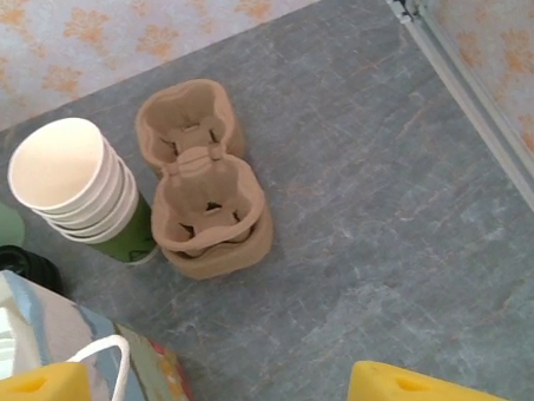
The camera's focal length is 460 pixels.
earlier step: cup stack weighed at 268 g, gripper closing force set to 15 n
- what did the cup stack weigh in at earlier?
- 268 g
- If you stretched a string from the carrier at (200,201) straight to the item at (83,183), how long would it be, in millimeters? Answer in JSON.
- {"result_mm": 121}
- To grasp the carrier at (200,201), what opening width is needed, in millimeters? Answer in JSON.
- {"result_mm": 95}
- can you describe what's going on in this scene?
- a grey marbled surface is seen from above, with a stack of paper cups next to a brown molded cup holder. a colorful bag with a white handle sits at the lower left, and there's orange floral wallpaper along the top. yellow gripper fingers show at the bottom edge.
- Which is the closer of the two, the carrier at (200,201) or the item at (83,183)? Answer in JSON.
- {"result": "item at (83,183)"}
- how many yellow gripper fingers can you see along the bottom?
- two
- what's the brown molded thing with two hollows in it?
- a cardboard cup carrier
